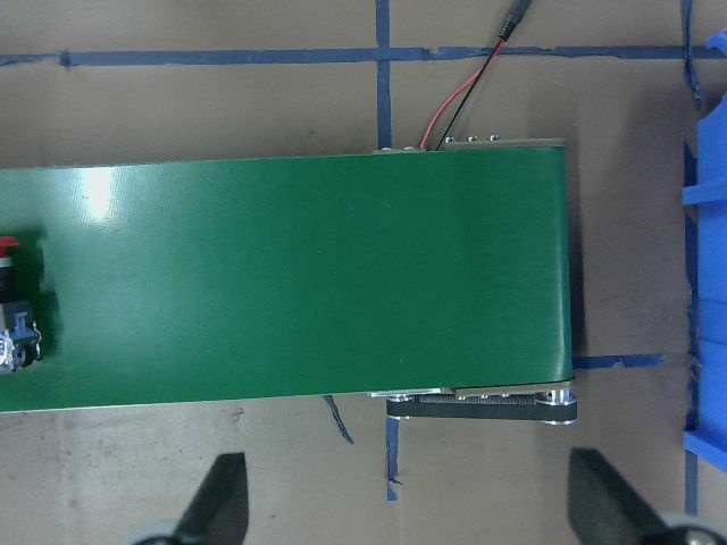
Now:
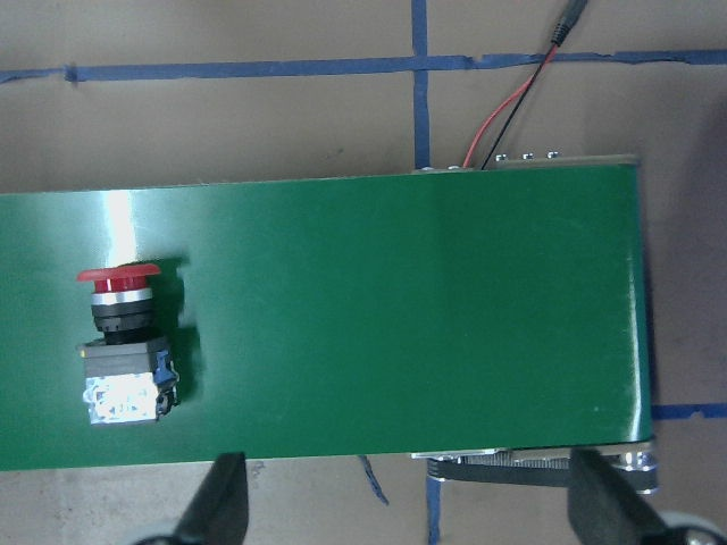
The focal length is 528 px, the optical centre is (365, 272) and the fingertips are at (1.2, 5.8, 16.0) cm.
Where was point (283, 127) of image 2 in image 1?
[260, 110]
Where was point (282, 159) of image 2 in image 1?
[258, 139]
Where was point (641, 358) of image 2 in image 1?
[565, 313]
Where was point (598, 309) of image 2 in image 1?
[529, 272]
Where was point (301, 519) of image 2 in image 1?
[276, 458]
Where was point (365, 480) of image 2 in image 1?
[332, 423]
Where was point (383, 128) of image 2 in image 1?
[350, 112]
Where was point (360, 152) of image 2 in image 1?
[329, 133]
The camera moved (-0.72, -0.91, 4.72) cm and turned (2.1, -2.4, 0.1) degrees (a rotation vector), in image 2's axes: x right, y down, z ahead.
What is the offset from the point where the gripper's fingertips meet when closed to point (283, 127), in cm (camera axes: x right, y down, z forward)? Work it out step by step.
In image 1: (260, 110)
Lens distortion: small
Corrected for the turn = (260, 110) rotated by (-2.1, 2.4, -0.1) degrees = (284, 132)
Shift in y = 132 − 127 = 5 px, too small to triangulate
Estimated depth ≈ 35.6 cm
Right of the camera = (x − centre x) × depth ÷ focal length = (283 − 365) × 35.6 ÷ 528 = -5.5 cm
Down from the camera = (y − centre y) × depth ÷ focal length = (127 − 272) × 35.6 ÷ 528 = -9.8 cm
Offset = (right, down, depth) − fingertips = (-5.5, -9.8, 35.6) − (1.2, 5.8, 16.0) = (-6.7, -15.6, 19.6) cm
Between the fingers? no
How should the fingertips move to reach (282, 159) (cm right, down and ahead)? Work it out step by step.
In image 1: (258, 139)
Lens distortion: small
Corrected for the turn = (258, 139) rotated by (-2.1, 2.4, -0.1) degrees = (281, 160)
Shift in x = 281 − 282 = -1 px, too small to triangulate
Estimated depth ≈ 35.6 cm
Right of the camera = (x − centre x) × depth ÷ focal length = (282 − 365) × 35.6 ÷ 528 = -5.6 cm
Down from the camera = (y − centre y) × depth ÷ focal length = (159 − 272) × 35.6 ÷ 528 = -7.6 cm
Offset = (right, down, depth) − fingertips = (-5.6, -7.6, 35.6) − (1.2, 5.8, 16.0) = (-6.8, -13.4, 19.6) cm
Between the fingers? no
